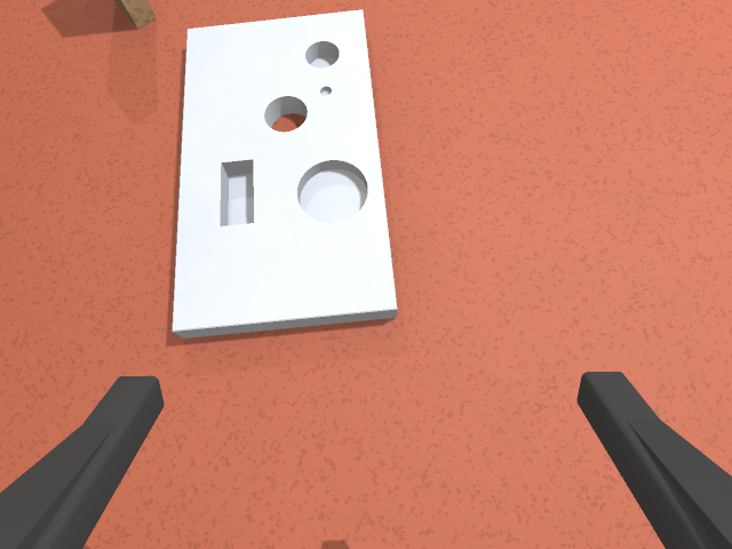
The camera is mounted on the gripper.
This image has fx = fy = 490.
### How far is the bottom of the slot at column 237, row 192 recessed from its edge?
0.5in.

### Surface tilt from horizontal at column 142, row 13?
90 degrees.

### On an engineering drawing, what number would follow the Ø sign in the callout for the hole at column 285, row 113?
0.9in.

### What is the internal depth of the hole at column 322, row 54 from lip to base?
0.4in.

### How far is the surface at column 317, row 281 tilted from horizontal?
0 degrees.

